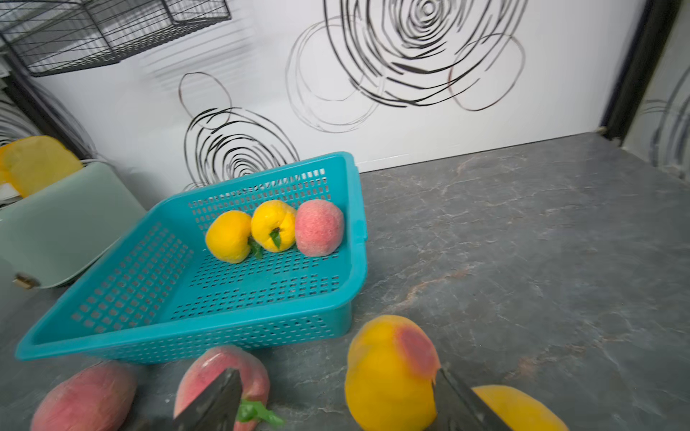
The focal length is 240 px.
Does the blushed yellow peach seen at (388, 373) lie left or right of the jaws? right
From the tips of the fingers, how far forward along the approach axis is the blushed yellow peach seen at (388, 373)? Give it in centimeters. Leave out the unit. 4.0
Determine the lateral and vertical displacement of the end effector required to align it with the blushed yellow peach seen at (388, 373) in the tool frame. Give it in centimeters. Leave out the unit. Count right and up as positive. (3.4, -7.5)
